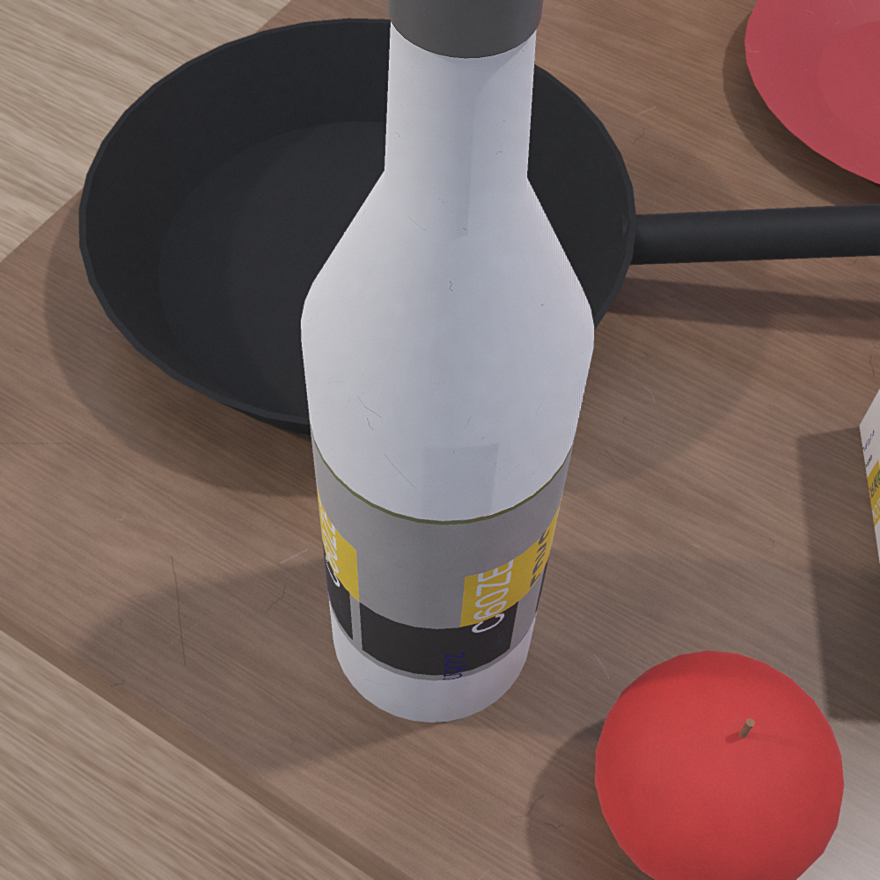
Point (445, 722) closer than 30 inches to the lens? Format: JSON
Answer: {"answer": true}
Please tell me the depth of point (854, 33) as seen from the camera. I need it in inches. Roughly is fine. Format: JSON
Answer: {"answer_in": 26}
Give me the range from the camera to point (580, 309). I need it in inches. Roughly is fine. Format: JSON
Answer: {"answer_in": 12}
Is point (704, 645) or point (210, 270) the nearer one? Format: JSON
Answer: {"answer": "point (704, 645)"}
Say how far point (445, 722) is from point (704, 645). I need it in inches. Roughly is fine. Format: JSON
Answer: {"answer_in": 4}
Is point (84, 193) out past 53 inches from the camera? Format: JSON
Answer: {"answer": false}
